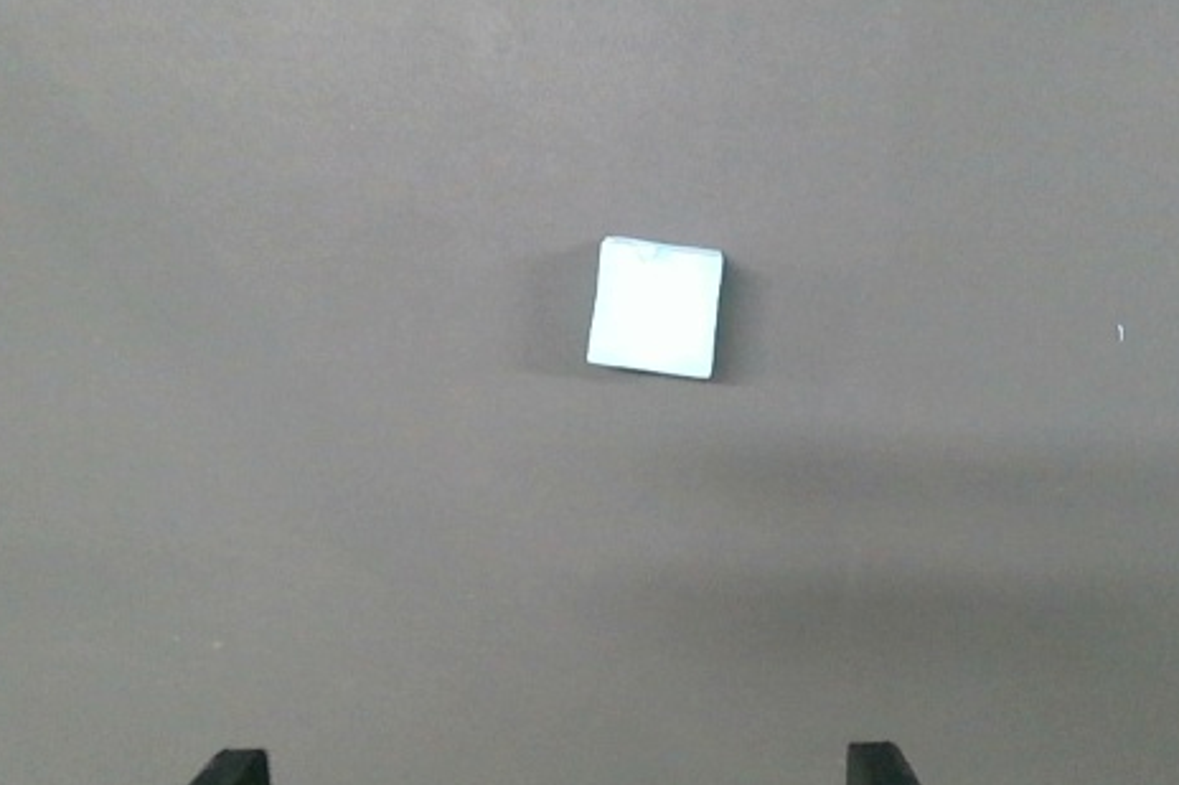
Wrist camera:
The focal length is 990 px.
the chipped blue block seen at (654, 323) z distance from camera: 51.2 centimetres.
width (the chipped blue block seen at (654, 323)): 6.2 centimetres.
